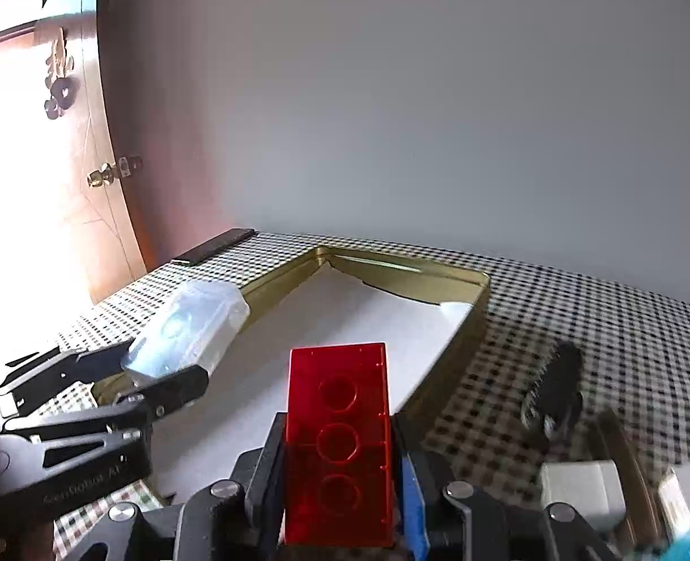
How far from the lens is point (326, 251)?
37.4cm

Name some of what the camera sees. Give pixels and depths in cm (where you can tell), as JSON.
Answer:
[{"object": "red translucent block", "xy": [338, 442], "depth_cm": 8.6}, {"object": "gold tin tray", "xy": [468, 317], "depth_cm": 22.1}, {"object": "clear plastic box", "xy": [188, 334]}, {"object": "white cube", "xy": [584, 490], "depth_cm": 11.8}, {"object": "checked tablecloth", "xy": [618, 340], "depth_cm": 24.6}, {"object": "dark flat bar", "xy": [216, 246], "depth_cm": 57.7}]

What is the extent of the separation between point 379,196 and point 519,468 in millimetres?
425

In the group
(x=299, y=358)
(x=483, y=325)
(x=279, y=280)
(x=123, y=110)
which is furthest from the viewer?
(x=123, y=110)

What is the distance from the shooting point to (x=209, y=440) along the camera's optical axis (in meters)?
0.198

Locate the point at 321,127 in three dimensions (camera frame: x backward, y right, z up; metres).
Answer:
(-0.514, -0.036, 0.244)

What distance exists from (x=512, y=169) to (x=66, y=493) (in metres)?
0.485

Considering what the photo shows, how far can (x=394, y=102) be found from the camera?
1.426 ft

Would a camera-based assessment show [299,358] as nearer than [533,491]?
Yes

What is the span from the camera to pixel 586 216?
0.352 meters

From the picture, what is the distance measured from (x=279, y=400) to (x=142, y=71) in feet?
3.027

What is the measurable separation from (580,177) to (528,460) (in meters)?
0.342

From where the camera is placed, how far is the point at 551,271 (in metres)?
0.380

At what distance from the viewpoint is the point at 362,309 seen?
327mm

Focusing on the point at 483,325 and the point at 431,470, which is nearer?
the point at 431,470

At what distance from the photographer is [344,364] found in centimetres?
9.9

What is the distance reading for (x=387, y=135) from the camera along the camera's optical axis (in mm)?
462

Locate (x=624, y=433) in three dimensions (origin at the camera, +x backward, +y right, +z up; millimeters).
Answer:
(-145, 173, -85)
